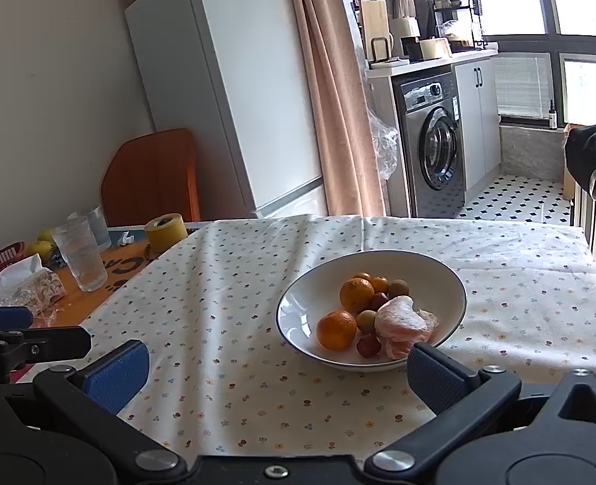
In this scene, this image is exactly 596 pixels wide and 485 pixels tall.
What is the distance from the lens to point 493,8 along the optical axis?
226.1 cm

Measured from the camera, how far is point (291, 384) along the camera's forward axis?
38.8 centimetres

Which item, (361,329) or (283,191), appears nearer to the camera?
(361,329)

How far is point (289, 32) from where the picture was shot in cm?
125.6

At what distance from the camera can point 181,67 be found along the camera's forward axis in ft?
4.02

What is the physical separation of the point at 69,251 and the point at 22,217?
0.84 m

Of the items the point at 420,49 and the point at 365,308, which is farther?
the point at 420,49

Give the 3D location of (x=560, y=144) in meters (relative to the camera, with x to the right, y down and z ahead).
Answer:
(1.770, -0.658, 2.241)

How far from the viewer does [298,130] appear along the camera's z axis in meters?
1.37

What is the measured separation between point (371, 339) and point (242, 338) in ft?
0.54

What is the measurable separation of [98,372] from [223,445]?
0.930 ft

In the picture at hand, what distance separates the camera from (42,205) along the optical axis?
126.8 centimetres

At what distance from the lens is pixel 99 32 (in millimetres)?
1281

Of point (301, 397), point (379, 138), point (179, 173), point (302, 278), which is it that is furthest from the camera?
point (379, 138)

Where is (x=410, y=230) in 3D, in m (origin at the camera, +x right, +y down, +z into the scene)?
(0.181, -0.020, 0.635)

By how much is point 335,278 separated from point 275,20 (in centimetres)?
106.2

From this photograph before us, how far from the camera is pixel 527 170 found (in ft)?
8.26

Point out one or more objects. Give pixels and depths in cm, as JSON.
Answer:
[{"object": "bowl", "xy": [297, 318], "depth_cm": 45.3}]
